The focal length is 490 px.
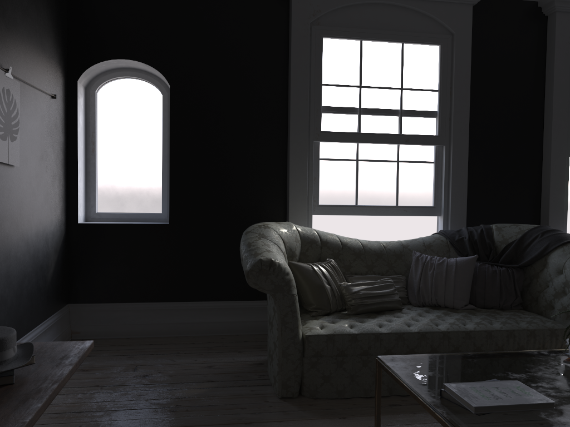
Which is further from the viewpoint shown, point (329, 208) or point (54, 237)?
point (329, 208)

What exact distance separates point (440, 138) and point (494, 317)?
78.4 inches

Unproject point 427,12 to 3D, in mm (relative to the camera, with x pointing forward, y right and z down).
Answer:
(4883, 1413, -2089)

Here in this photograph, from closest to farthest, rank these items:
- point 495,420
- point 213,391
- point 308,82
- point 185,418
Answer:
1. point 495,420
2. point 185,418
3. point 213,391
4. point 308,82

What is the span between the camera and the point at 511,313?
3.87 metres

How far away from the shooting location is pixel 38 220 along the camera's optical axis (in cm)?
377

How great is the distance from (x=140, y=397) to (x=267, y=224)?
1.57 m

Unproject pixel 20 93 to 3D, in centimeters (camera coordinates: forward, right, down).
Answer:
(339, -182, -90)

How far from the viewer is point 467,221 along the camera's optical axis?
5.19 meters

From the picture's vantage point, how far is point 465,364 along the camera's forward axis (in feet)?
7.44

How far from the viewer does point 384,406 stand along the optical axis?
3.16 meters

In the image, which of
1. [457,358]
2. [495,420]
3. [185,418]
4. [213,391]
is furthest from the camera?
[213,391]

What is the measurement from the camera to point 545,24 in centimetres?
524

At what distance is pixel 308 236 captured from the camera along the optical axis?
422 centimetres

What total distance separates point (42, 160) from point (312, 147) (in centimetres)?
237

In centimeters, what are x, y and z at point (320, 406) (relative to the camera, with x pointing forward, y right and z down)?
(316, 23, 117)

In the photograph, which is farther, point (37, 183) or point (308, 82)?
point (308, 82)

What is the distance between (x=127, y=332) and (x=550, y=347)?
3.57 metres

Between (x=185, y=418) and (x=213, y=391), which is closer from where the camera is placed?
(x=185, y=418)

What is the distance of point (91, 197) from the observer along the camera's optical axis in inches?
192

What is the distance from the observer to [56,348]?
1938 mm

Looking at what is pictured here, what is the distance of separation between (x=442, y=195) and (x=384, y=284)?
158cm

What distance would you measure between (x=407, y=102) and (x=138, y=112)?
269 centimetres
